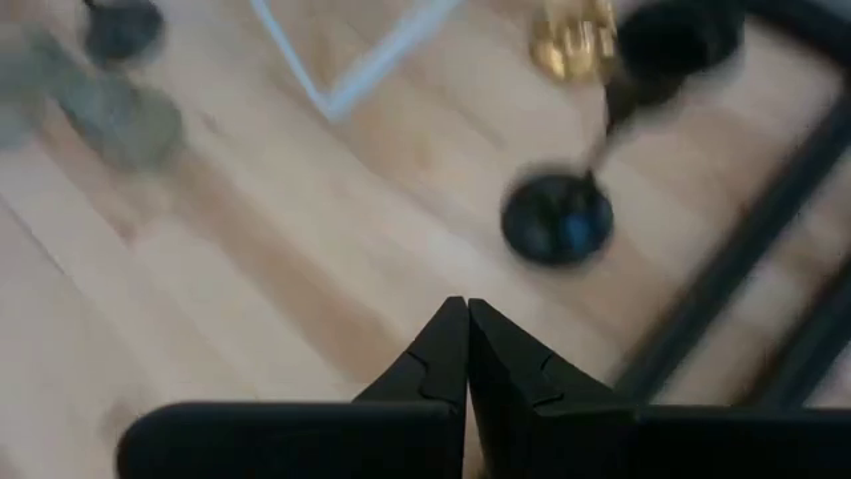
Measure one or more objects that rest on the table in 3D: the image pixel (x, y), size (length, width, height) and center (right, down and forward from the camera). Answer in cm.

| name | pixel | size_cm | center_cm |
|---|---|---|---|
| dark round object | [551, 220] | [6.5, 5.8, 1.9] | [8.1, -1.2, 26.9] |

